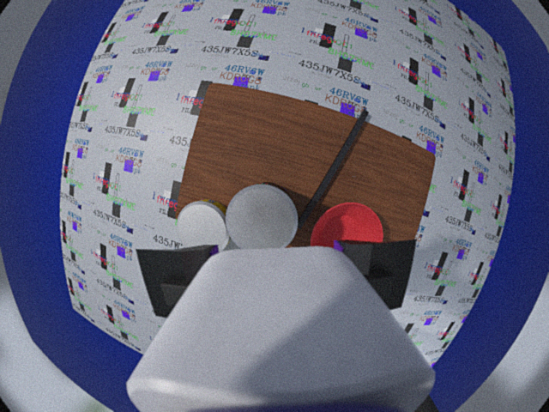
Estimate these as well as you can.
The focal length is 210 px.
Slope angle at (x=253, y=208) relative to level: 0 deg
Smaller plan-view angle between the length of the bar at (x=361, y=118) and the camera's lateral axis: 59 deg
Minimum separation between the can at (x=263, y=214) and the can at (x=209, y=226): 0.020 m
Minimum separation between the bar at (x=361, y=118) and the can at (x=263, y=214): 0.013 m
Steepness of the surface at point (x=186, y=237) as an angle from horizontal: 1 deg
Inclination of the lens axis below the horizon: 82 deg
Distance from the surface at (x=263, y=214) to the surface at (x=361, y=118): 0.216 m
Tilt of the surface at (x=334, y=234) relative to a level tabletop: 0 deg
